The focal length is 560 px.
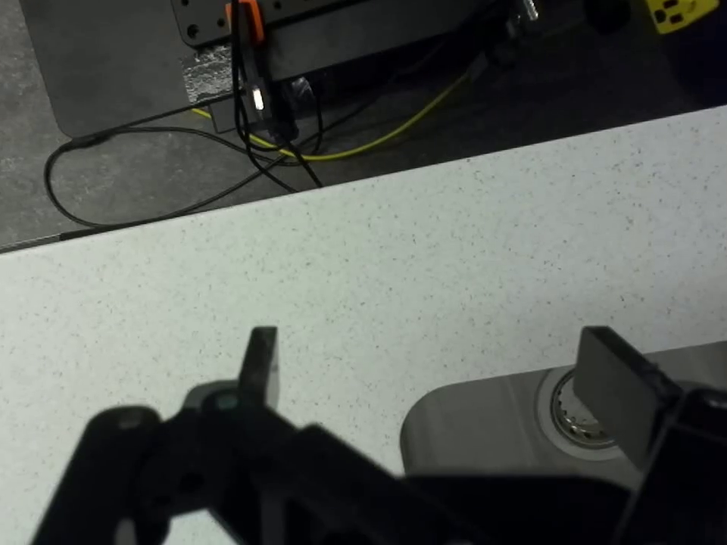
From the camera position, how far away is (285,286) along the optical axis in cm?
40.0

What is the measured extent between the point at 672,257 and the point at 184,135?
103.8 centimetres

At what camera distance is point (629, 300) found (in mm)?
397

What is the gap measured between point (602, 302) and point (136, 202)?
1.074m

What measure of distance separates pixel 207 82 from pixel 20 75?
0.573 meters

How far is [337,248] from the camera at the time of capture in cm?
39.6

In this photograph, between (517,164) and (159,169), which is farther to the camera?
(159,169)

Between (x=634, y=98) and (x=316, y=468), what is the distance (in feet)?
4.111

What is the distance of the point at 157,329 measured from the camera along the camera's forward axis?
1.332ft

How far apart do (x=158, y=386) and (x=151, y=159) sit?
2.993 ft

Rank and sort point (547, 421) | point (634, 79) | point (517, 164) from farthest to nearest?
1. point (634, 79)
2. point (547, 421)
3. point (517, 164)

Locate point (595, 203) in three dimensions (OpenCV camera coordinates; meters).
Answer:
(0.155, -0.047, 0.388)

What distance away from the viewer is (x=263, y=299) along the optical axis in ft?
1.318

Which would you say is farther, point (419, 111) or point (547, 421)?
point (419, 111)

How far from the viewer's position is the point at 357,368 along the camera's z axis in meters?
0.407

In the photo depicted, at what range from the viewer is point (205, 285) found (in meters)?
0.401

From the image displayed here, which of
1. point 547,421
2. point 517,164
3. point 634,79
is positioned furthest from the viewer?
point 634,79

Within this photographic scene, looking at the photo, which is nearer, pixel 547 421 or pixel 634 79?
pixel 547 421

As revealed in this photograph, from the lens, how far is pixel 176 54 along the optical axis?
0.910m

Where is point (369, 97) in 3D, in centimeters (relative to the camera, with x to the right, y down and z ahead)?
(1.1, -36.3, 115.6)

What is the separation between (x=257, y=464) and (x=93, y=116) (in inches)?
39.17

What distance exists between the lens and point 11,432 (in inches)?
16.47

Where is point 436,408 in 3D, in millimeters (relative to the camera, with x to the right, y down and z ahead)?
(53, 100, 413)
